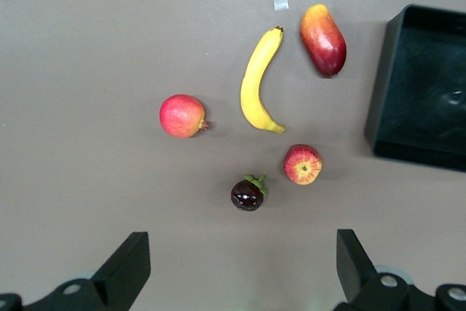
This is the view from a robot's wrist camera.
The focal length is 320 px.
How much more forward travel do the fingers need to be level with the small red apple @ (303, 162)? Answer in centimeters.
38.7 cm ahead.
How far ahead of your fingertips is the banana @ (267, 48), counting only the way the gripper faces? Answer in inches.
15.7 in ahead.
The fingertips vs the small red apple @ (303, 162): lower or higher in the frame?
The fingertips are lower in the frame.
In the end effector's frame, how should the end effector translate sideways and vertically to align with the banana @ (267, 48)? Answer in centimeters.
It's 1.3 cm right and 14.8 cm up in the gripper's frame.
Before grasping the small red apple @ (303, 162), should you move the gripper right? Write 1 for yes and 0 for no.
1
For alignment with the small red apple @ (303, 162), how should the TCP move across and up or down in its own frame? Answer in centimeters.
Go 7.7 cm right and 5.1 cm down.
